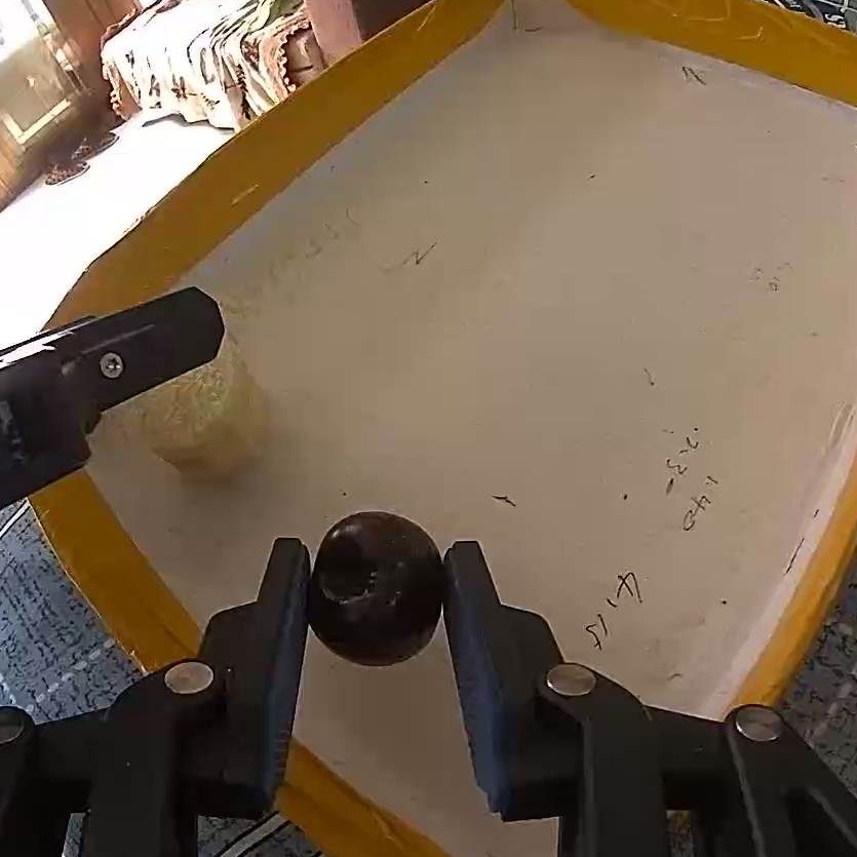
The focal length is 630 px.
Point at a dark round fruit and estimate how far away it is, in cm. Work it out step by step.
Position in the image: (375, 587)
Endpoints: (369, 667), (383, 511)
Apparent span = √((383 - 369)² + (667 - 511)²) = 157 px
Actual span ≈ 3.1 cm
Distance from the camera = focal length × actual span / apparent span = 630 × 3.1 / 157 = 12.4 cm
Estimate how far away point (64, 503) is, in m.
0.165
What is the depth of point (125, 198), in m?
2.026
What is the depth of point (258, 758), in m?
0.066
